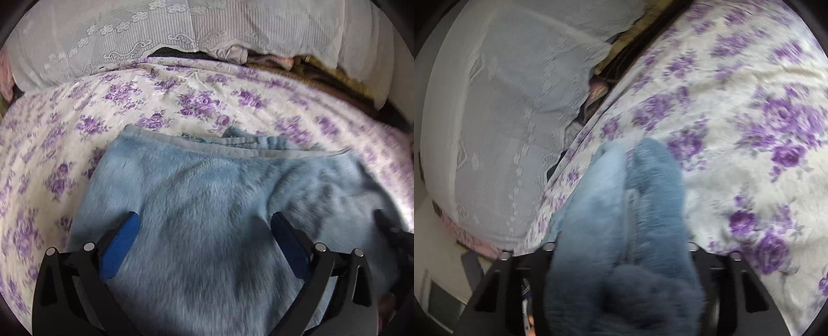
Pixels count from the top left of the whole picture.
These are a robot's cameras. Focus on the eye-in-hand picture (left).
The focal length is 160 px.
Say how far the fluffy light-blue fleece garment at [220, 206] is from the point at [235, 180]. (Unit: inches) Approximately 1.0 inches
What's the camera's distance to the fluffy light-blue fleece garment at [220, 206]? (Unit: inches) Approximately 4.3 inches
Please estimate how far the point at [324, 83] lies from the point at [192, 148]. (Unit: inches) Approximately 21.7 inches
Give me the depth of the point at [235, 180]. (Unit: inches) Approximately 4.8 inches
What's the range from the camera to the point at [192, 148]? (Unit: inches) Approximately 5.1 inches
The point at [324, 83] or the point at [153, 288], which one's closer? The point at [153, 288]
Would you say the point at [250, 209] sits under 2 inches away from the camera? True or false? False
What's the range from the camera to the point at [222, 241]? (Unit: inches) Approximately 3.8 inches
